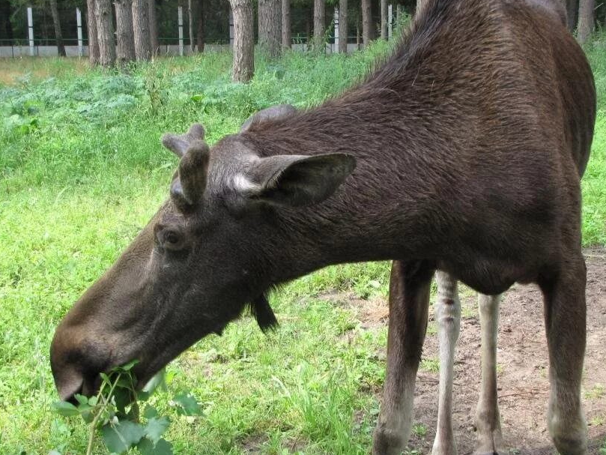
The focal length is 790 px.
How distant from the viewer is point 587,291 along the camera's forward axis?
641cm

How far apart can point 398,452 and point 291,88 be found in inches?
403

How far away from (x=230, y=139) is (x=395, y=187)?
677mm

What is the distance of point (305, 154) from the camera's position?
2.98 metres

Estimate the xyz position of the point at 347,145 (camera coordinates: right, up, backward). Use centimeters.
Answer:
(18, 33, -317)

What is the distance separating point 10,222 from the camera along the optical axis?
797 cm

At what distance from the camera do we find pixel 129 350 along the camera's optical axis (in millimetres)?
2913

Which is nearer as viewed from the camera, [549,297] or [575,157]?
[549,297]

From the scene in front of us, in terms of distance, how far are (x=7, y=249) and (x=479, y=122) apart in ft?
16.7

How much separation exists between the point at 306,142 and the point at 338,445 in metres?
1.96

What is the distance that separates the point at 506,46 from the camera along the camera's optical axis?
3.51m

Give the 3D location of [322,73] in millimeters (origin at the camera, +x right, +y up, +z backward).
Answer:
(378, 3002, -15444)

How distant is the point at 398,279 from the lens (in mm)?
3782

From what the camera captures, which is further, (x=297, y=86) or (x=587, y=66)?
(x=297, y=86)

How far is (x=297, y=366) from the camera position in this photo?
518cm

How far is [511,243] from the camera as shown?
3.26m

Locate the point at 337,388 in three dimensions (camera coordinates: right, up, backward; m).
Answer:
(0.21, -1.00, -4.91)

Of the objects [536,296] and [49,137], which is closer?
[536,296]

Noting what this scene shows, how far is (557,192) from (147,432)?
1.90 m

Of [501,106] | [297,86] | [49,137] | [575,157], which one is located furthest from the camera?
[297,86]

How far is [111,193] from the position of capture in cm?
915

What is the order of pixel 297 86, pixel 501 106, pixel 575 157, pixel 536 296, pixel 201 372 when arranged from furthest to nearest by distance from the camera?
pixel 297 86 > pixel 536 296 > pixel 201 372 > pixel 575 157 > pixel 501 106

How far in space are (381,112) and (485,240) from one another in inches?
27.0
